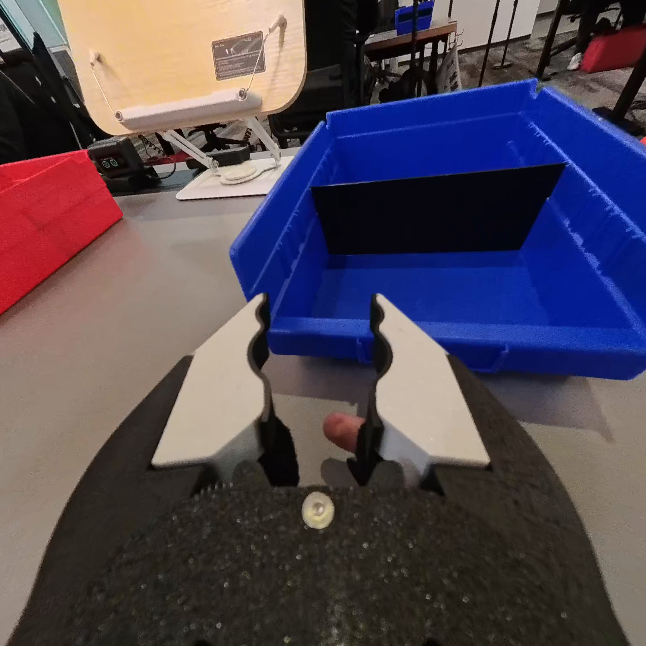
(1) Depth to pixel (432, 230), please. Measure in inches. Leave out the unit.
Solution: 10.0
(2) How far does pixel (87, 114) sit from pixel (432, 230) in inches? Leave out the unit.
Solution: 65.1
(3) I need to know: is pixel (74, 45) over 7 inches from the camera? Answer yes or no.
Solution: yes
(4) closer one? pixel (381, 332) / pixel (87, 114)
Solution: pixel (381, 332)
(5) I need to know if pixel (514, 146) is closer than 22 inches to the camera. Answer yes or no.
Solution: yes
